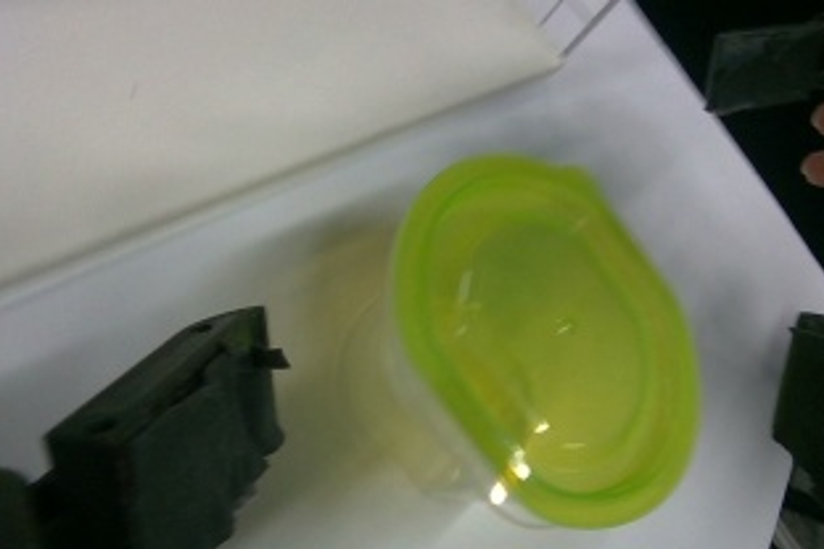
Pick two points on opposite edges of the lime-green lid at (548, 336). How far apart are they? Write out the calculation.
Real size ≈ 10.1 cm
Edge pixels: (439, 177), (660, 499)
Size in the image = √((660 − 439)² + (499 − 177)²) = 391 px
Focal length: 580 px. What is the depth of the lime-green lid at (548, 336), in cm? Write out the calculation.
Depth = focal length × real size ÷ size in the image = 580 × 10.1 ÷ 391 = 15.0 cm
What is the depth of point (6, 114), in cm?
13.9
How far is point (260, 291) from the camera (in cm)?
17.3
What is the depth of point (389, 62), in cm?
22.9
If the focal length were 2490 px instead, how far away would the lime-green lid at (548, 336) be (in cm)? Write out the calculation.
Depth = focal length × real size ÷ size in the image = 2490 × 10.1 ÷ 391 = 64.3 cm
